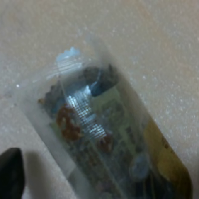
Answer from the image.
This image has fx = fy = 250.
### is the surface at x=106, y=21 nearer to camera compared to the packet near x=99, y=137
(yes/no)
No.

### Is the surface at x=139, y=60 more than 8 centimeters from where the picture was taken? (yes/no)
Yes.

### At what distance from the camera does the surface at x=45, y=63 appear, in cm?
That's 12.6 centimeters.

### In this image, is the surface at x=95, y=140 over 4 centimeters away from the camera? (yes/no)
Yes.

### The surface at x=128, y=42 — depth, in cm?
It's roughly 12.5 centimeters from the lens.

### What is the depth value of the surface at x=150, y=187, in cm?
The depth is 10.3 centimeters.

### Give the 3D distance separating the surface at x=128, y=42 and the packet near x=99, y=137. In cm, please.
It comes to 5.3 centimeters.

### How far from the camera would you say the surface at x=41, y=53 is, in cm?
Roughly 12.5 centimeters from the viewpoint.

